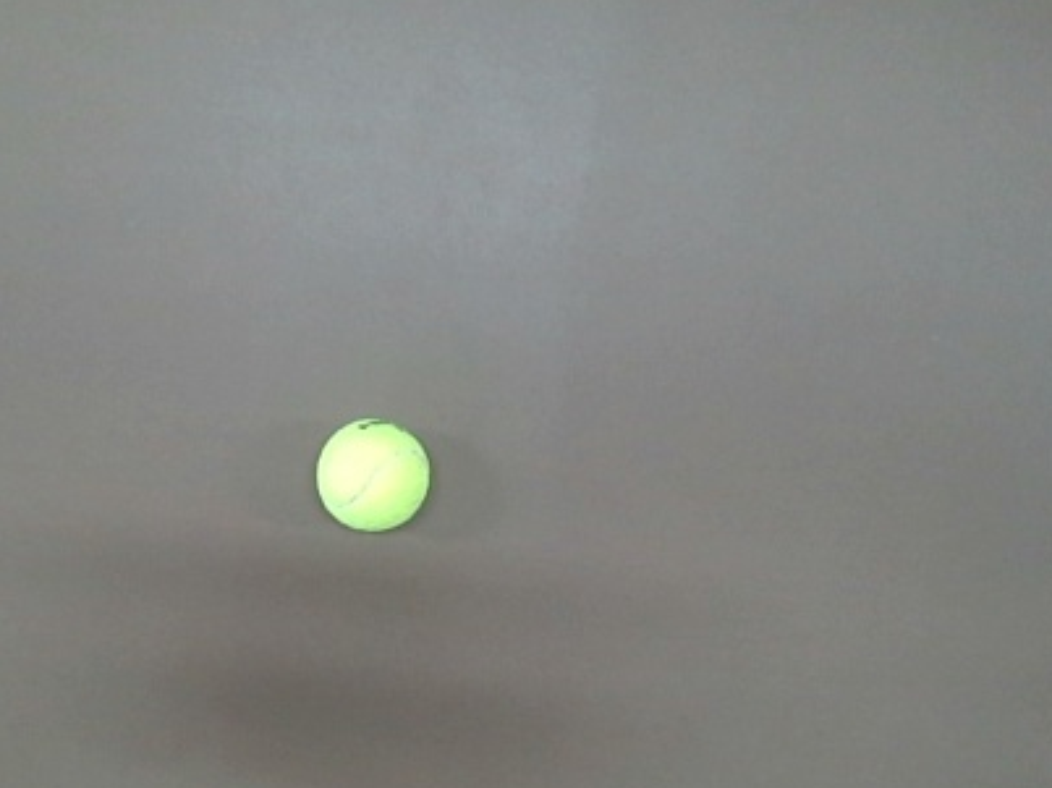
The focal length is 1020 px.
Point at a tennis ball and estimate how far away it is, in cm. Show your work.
Position in the image: (370, 467)
Edges: (317, 475), (427, 475)
Span in pixels = 427 - 317 = 110 px
True span: about 6.4 cm
Distance = focal length * true span / span in pixels = 1020 * 6.4 / 110 = 59.3 cm
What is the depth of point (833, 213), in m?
0.59
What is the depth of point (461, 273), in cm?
60.8
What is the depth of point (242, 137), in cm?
60.1
